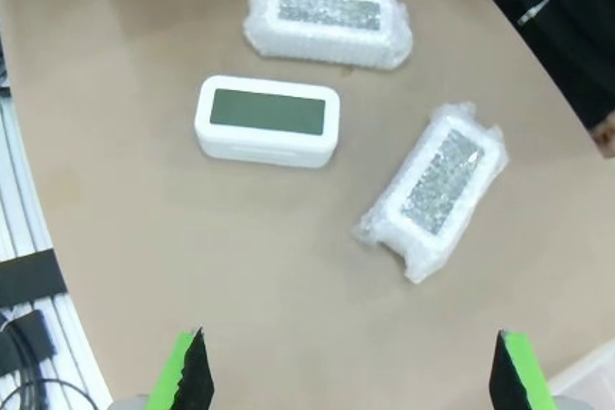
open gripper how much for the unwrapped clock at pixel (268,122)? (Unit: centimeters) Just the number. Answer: 8.0
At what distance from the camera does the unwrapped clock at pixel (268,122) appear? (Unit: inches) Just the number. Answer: 19.0
